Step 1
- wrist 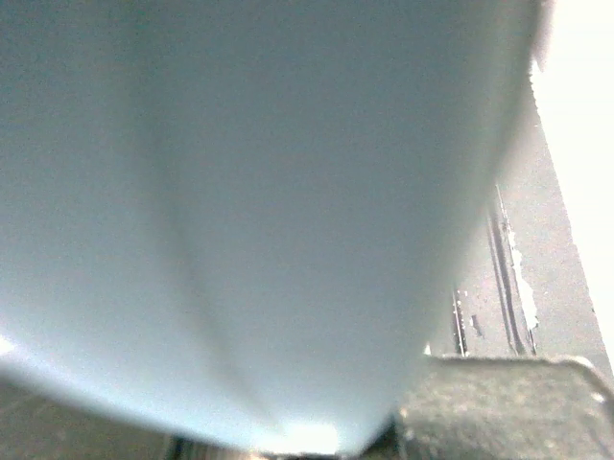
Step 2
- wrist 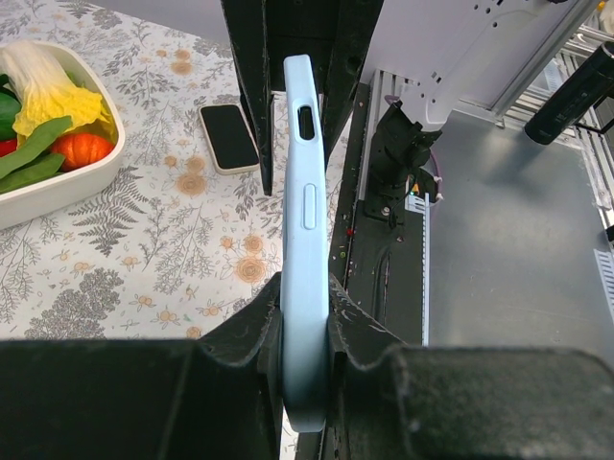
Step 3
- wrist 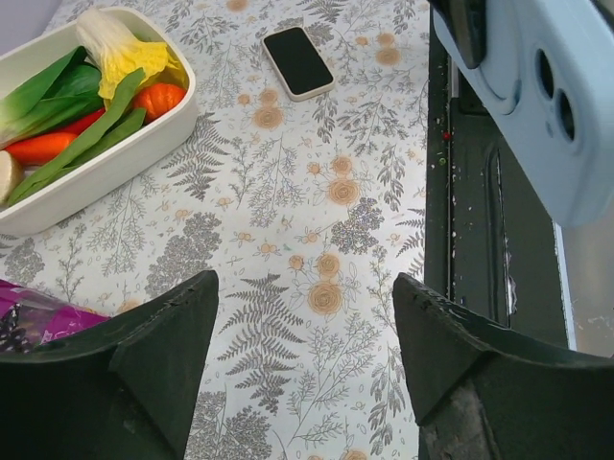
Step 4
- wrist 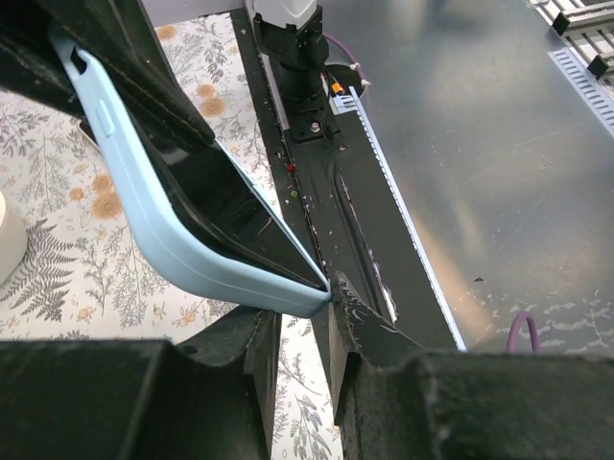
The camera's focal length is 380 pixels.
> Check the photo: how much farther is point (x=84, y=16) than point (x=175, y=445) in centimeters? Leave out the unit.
7.8
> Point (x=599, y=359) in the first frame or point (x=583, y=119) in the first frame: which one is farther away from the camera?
point (x=583, y=119) in the first frame
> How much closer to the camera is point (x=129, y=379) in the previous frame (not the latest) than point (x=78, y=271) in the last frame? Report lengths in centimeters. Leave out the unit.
40.5
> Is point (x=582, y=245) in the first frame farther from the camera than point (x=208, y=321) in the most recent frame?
no
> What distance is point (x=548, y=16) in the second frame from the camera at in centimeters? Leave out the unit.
68.4
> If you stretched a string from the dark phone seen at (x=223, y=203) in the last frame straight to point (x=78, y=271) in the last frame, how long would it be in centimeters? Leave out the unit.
45.3
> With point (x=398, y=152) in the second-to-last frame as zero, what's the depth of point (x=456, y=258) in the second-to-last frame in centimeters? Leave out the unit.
-6.9
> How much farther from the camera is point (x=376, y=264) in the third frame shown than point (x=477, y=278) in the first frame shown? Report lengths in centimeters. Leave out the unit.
8.0
